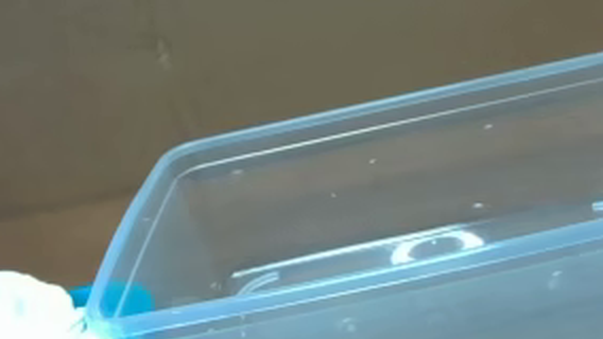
Query: Would you say the point at (x=107, y=176) sits under 1.4 m away from the camera? (Y/N)
Result: Y
Query: Farther one, the point at (x=395, y=295) or the point at (x=427, y=253)?
Result: the point at (x=427, y=253)
Query: between the point at (x=204, y=62) and the point at (x=582, y=335) which is further from camera
Result: the point at (x=204, y=62)
Query: Along the viewing direction, how far away is the point at (x=421, y=43) (metres)? No need to be exact.
Result: 0.59 m
Query: What depth would a depth sensor at the camera report for the point at (x=7, y=132) (metres)? No need to be exact.
Result: 0.65 m
Query: The point at (x=204, y=62) is how far from the point at (x=107, y=176) (metres)? No need to be exact.
Result: 0.15 m
Query: Please give distance of the point at (x=427, y=253) from the point at (x=395, y=295). Answer in metres. No need to be exact.
Result: 0.18 m
